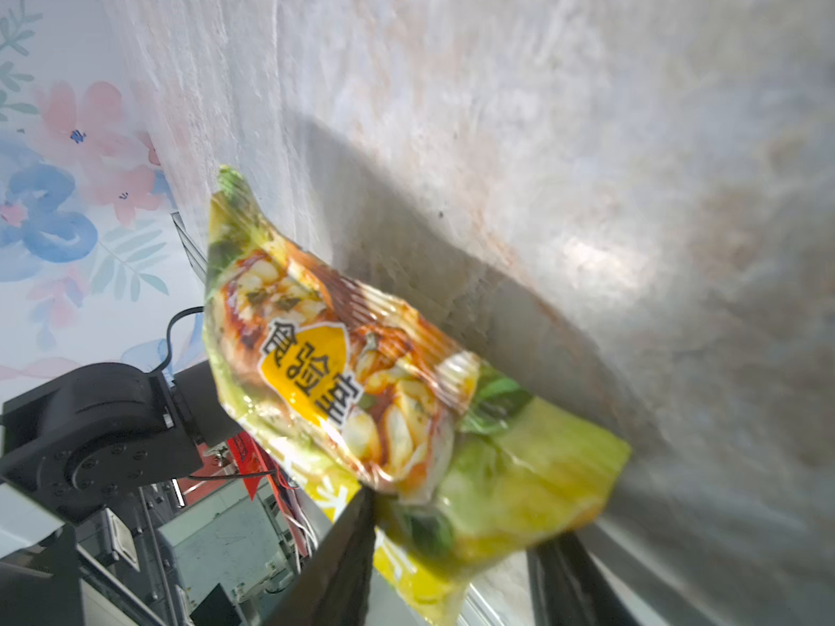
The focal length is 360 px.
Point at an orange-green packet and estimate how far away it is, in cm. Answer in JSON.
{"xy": [355, 391], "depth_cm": 8.3}
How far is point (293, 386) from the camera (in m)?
0.087
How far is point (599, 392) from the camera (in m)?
0.071
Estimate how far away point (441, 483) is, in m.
0.075
